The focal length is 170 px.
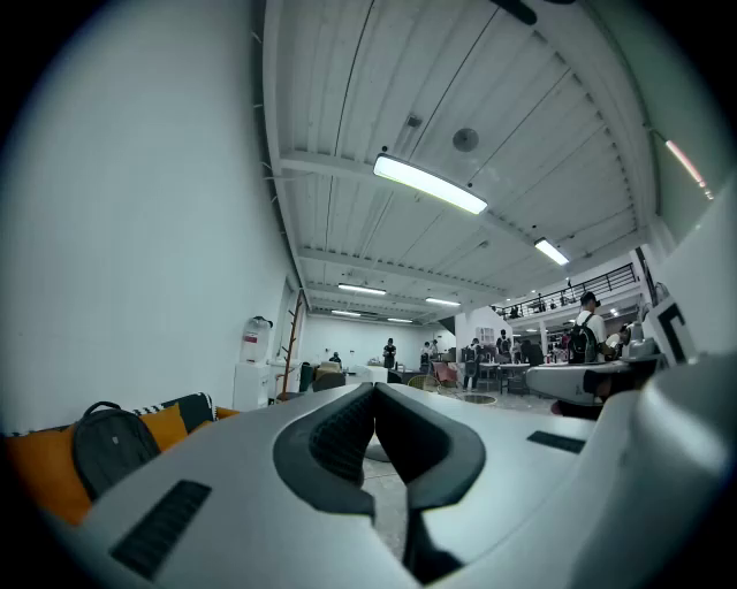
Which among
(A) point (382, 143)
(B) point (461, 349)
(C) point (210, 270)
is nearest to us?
(C) point (210, 270)

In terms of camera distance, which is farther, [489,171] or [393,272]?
[393,272]

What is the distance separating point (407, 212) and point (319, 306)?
4.002 meters

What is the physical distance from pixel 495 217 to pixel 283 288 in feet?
12.528

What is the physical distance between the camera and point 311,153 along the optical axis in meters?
1.464

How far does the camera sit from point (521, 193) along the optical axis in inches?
62.39

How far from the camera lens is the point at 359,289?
4.304 metres

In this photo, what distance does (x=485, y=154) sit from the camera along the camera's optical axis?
1273 mm

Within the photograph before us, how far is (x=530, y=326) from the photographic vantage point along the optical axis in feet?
14.816

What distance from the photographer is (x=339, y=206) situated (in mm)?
2226

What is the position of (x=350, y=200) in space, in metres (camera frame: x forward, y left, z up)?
(2.121, 0.269, 1.266)

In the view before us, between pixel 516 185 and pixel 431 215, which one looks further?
pixel 431 215

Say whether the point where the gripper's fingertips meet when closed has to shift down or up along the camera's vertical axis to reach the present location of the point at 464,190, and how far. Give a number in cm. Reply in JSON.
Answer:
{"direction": "up", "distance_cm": 107.0}

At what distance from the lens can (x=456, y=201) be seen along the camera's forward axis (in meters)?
1.539

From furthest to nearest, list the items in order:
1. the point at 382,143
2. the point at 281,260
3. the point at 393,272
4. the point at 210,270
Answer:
1. the point at 393,272
2. the point at 281,260
3. the point at 382,143
4. the point at 210,270

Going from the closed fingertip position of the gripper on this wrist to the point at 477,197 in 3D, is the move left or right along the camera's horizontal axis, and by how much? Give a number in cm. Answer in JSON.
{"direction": "right", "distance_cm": 105.0}

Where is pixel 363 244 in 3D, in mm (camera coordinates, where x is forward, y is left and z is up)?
(3067, 139, 941)

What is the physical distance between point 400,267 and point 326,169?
2542mm

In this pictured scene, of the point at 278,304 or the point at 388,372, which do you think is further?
the point at 388,372

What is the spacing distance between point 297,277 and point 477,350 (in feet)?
18.180

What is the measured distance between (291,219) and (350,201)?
40.18 inches

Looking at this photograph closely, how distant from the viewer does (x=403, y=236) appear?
9.087ft

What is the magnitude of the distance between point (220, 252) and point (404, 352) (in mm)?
6062

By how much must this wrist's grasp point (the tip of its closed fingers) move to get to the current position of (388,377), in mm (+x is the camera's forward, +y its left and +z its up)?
(3559, -385, -1774)

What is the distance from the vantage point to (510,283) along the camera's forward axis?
400.3 centimetres

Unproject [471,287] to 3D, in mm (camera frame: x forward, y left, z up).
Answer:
(4162, -2613, 243)

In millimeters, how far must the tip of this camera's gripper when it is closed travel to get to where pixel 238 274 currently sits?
1881
